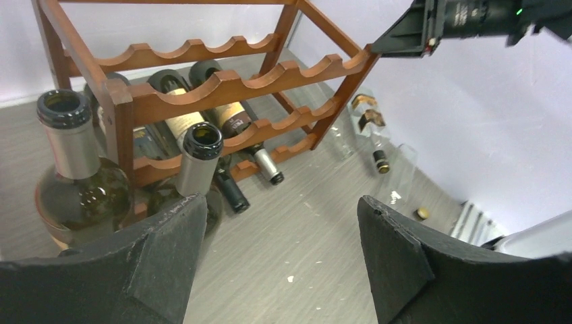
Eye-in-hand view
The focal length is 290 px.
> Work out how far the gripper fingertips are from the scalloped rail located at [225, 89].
I estimate 205 millimetres.
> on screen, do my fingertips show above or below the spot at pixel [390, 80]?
The fingertips appear below the spot at pixel [390, 80] in the 2D image.
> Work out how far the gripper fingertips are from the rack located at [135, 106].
I estimate 182 millimetres.
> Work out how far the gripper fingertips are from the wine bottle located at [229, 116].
I estimate 424 millimetres.
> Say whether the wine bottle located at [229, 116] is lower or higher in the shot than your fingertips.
The wine bottle located at [229, 116] is higher in the shot.
